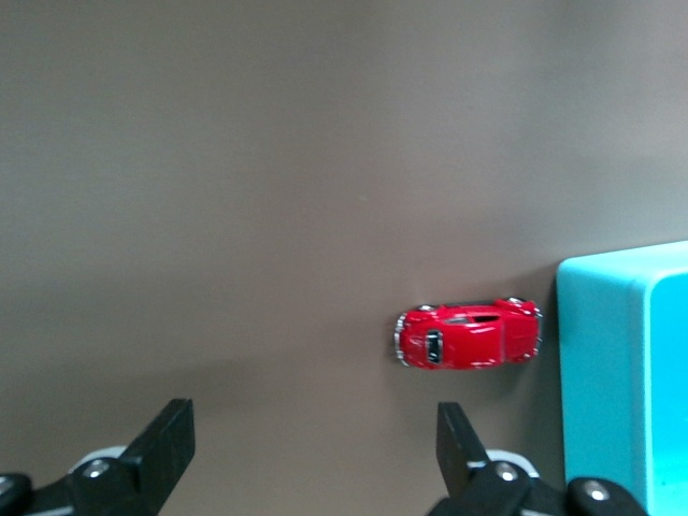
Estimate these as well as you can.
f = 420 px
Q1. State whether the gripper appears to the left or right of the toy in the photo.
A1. left

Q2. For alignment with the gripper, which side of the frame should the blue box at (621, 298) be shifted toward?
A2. left

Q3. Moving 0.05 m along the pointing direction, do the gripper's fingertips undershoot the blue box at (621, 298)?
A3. No.

